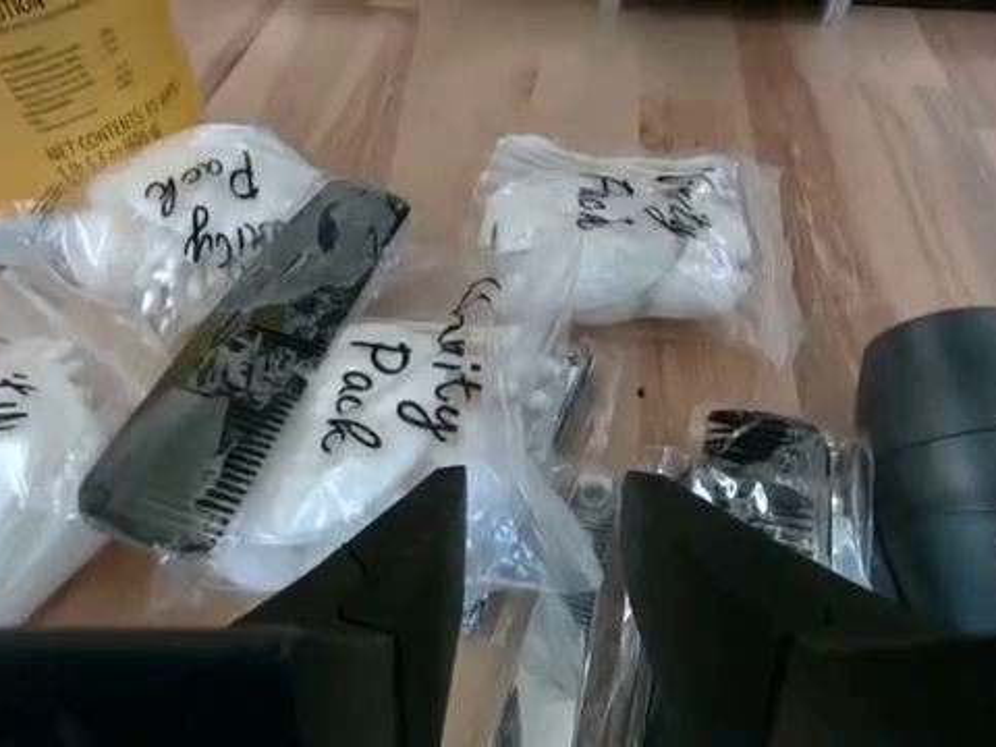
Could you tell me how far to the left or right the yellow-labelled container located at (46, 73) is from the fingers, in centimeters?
That's 12.9 centimeters left.
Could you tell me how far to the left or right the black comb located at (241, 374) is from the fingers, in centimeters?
That's 6.2 centimeters left.
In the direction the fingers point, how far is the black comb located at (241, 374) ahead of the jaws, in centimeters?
Around 4.2 centimeters forward.
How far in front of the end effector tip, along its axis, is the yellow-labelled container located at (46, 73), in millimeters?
104 millimeters along the approach axis.
